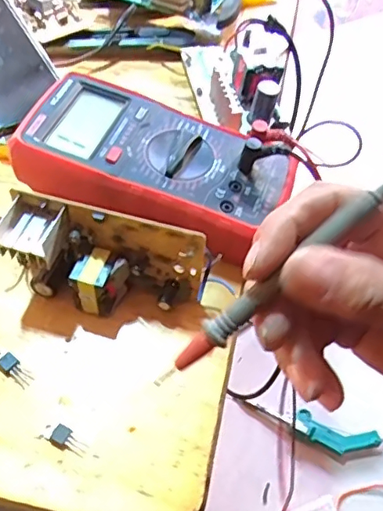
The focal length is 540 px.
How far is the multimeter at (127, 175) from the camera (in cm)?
36.2
